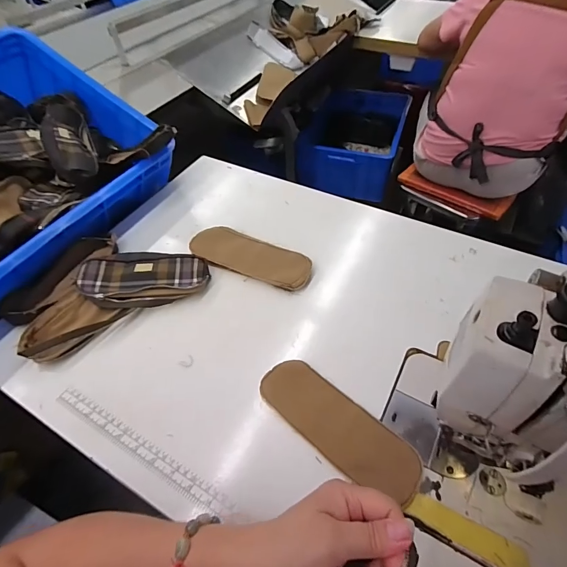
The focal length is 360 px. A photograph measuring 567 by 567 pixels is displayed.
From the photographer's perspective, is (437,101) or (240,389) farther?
(437,101)

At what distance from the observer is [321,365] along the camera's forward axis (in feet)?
1.468

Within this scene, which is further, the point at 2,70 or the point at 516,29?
the point at 516,29

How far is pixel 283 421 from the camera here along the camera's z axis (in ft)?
1.316

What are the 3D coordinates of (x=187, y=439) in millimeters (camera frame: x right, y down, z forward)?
(-107, 174, 396)

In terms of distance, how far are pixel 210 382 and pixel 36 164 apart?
0.480 m

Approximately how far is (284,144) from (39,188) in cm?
88.9

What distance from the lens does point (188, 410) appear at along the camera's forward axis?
418mm

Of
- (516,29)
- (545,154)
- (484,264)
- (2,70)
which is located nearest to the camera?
(484,264)

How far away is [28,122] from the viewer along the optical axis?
661 mm

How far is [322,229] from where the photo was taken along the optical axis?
57.2 centimetres

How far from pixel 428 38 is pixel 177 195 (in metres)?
0.915

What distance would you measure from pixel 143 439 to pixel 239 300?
21.0cm

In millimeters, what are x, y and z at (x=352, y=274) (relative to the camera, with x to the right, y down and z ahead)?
(102, -14, 529)

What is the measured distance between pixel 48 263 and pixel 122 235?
114 mm

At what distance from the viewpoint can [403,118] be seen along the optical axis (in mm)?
1318

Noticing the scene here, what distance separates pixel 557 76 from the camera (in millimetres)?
785

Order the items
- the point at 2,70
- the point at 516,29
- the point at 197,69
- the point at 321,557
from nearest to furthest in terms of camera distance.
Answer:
the point at 321,557 < the point at 2,70 < the point at 516,29 < the point at 197,69

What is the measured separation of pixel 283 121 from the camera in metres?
1.256

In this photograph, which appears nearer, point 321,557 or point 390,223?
point 321,557

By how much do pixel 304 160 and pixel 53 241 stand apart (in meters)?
0.963

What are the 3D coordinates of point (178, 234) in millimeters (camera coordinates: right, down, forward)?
(-178, -83, 606)

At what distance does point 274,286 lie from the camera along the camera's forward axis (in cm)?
51.9
